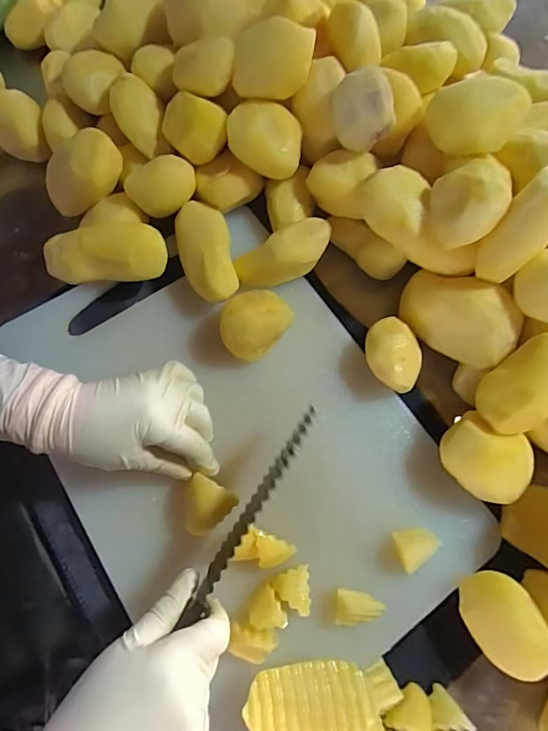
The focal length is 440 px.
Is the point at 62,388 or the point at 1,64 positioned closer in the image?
the point at 62,388

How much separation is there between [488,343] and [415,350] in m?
0.06

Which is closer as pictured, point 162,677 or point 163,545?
point 162,677

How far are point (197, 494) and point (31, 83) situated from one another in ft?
1.63

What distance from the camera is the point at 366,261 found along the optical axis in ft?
1.37

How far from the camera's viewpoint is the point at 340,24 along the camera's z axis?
37.9 centimetres

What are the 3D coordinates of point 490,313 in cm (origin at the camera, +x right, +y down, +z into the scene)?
(17.5, -4.4, 36.4)

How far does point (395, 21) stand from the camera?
1.480 feet

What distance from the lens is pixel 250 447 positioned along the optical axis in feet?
1.30

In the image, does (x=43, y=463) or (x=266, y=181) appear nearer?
(x=43, y=463)

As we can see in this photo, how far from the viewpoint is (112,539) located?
0.36 meters

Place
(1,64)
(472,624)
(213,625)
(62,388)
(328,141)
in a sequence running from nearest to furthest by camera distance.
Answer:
1. (213,625)
2. (62,388)
3. (472,624)
4. (328,141)
5. (1,64)

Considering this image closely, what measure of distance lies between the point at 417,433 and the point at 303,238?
0.642 feet

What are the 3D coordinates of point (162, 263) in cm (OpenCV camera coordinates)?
(-9.9, -9.2, 38.2)

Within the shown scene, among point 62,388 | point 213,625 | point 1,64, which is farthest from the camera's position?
point 1,64

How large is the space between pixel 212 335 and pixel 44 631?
271 mm

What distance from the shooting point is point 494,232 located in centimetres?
34.6

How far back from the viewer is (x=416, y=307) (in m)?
0.40

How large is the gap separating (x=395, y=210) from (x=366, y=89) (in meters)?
0.11

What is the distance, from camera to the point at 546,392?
13.09 inches

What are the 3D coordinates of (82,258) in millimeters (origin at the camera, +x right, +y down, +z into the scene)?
(-171, -97, 381)

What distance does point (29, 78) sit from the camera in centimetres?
47.9

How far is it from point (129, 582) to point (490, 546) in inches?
11.23
